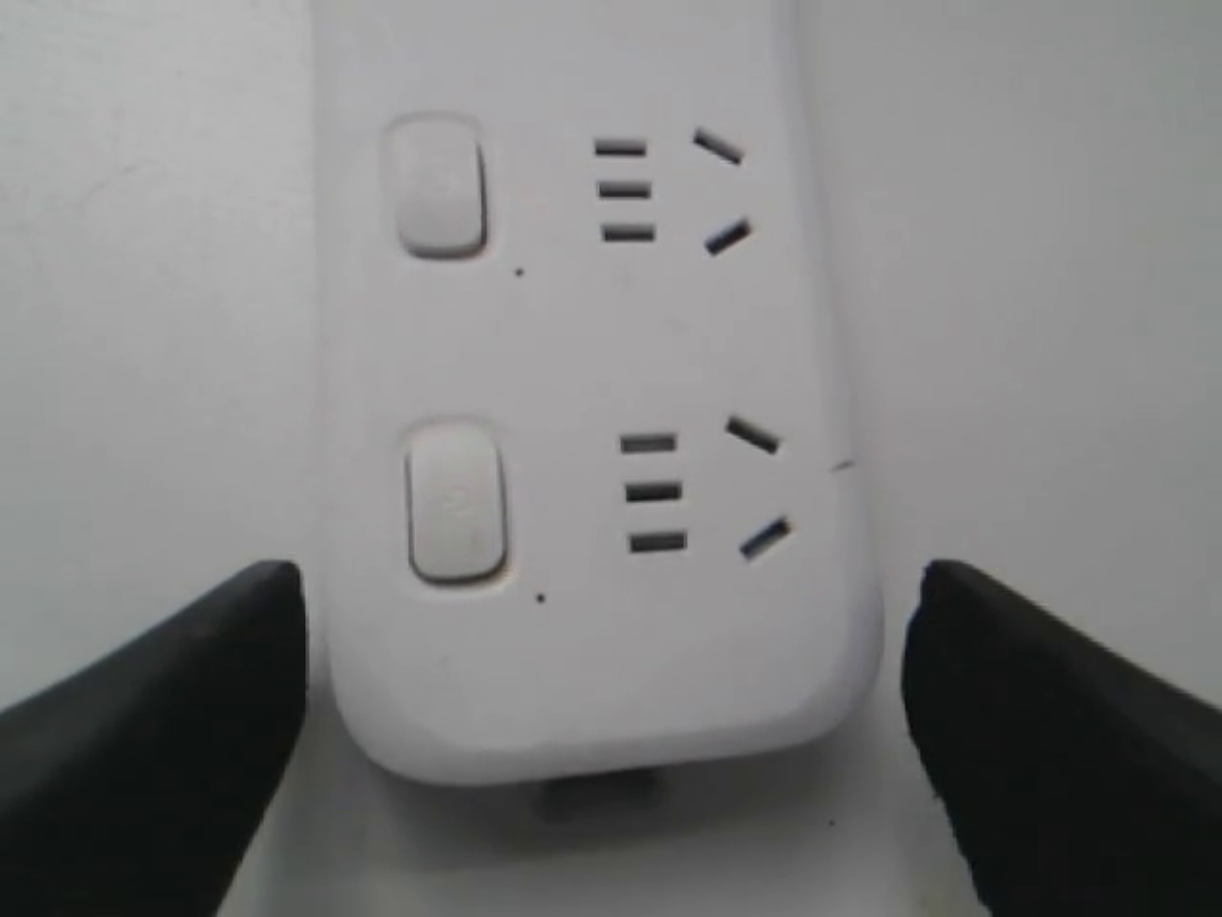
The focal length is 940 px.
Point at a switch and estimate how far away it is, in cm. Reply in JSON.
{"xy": [434, 170], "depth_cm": 12.6}
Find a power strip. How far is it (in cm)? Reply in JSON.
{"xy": [600, 545], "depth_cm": 11.6}
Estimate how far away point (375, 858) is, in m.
0.130
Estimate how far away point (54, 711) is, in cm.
7.9
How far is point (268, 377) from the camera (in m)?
0.145
